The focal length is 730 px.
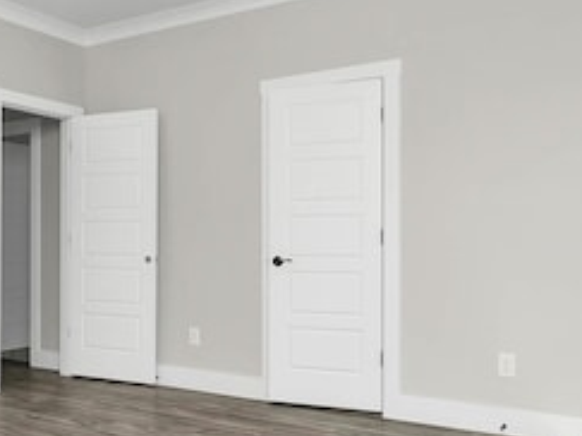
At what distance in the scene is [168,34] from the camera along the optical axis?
5421 millimetres

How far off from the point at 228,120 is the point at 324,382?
1891 mm

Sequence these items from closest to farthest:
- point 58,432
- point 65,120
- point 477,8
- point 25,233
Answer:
point 58,432
point 477,8
point 65,120
point 25,233

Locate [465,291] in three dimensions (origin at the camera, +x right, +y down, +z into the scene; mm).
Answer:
(942, 427, 4475)

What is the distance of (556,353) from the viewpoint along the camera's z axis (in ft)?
13.9

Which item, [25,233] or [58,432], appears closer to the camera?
[58,432]

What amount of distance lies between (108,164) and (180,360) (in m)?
1.58

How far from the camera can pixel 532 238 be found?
171 inches

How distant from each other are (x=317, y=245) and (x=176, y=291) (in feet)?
3.75

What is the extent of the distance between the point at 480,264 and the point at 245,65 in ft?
6.62

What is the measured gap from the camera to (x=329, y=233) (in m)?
4.83

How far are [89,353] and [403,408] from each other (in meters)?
2.33

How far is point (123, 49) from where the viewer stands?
220 inches

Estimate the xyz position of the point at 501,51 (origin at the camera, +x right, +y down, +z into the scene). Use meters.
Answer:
(1.10, -0.90, 4.45)

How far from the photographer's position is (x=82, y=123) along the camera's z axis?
5498 mm

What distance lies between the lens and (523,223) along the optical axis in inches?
172

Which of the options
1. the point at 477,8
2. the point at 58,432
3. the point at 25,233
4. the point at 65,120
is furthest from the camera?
the point at 25,233

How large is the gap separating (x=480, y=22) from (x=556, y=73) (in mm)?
509

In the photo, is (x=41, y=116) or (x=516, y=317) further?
(x=41, y=116)

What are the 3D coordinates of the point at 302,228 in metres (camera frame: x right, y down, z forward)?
(0.05, 0.08, 4.89)

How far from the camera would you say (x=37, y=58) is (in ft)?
17.2

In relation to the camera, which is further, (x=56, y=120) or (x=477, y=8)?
(x=56, y=120)

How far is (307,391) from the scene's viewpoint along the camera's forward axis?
4813mm
